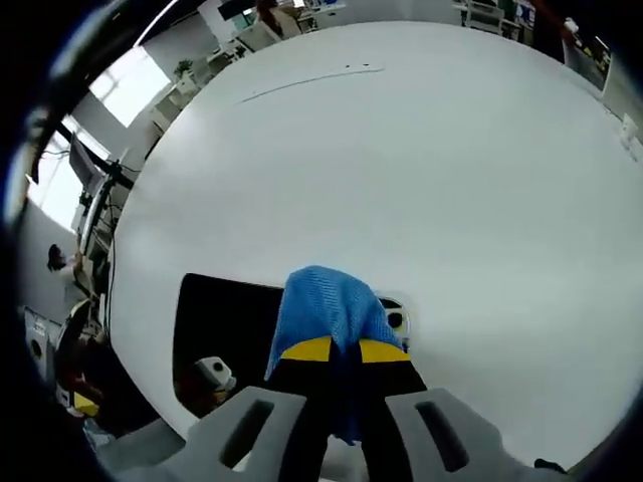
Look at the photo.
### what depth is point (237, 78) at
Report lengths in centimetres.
The depth is 40.3 cm.

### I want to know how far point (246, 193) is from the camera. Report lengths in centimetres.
Around 19.9 cm.

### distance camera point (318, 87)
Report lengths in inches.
I'd estimate 10.0 in.

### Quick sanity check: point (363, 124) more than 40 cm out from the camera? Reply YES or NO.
NO

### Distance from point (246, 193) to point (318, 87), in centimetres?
That's roughly 20.1 cm.

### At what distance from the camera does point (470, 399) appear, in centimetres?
8.9 cm.

